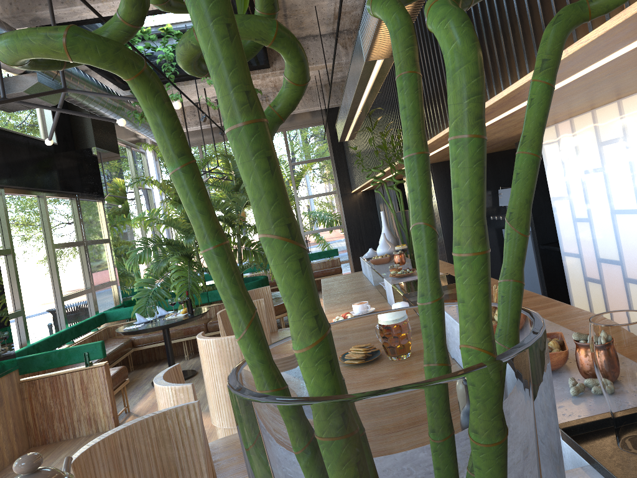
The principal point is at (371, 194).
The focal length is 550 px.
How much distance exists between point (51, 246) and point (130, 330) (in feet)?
6.01

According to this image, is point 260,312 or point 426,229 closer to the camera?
point 426,229

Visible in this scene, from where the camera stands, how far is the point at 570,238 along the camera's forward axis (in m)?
4.43

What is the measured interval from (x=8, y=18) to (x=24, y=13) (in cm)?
17

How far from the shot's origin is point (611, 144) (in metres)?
3.60

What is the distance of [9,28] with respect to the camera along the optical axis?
4.85 metres

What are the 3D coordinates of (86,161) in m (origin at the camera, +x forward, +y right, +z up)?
(8.23, -4.25, 0.50)

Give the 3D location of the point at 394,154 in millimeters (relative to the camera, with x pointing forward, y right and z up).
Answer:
(4255, 176, 309)

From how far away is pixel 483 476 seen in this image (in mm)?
267

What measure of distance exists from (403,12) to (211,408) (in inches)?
119

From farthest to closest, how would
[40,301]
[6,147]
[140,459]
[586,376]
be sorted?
1. [40,301]
2. [6,147]
3. [140,459]
4. [586,376]

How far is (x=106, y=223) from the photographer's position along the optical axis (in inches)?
324

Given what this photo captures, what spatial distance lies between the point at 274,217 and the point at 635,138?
3497 millimetres

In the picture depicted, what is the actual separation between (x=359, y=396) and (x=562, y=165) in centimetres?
438

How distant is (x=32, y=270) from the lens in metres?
6.67

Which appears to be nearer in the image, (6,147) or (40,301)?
(6,147)

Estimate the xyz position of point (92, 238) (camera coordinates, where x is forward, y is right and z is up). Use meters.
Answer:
(8.20, -4.14, -0.64)

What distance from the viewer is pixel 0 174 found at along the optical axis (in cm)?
609

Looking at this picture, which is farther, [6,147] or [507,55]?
[6,147]

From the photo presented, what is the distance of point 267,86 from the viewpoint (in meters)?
11.3

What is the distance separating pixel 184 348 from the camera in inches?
306

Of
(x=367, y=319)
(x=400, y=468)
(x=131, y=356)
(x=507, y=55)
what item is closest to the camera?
(x=400, y=468)

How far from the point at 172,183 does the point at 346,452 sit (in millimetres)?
8995
